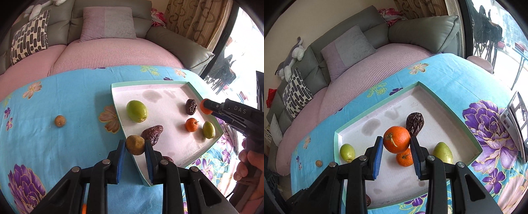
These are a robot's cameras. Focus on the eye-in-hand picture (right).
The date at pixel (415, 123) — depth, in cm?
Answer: around 19.5 cm
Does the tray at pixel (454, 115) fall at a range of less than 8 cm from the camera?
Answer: no
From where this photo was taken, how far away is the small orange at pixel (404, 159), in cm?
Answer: around 16.0 cm
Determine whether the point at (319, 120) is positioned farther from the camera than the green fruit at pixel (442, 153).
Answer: yes
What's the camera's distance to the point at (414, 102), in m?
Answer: around 0.261 m
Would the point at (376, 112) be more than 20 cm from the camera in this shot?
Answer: yes
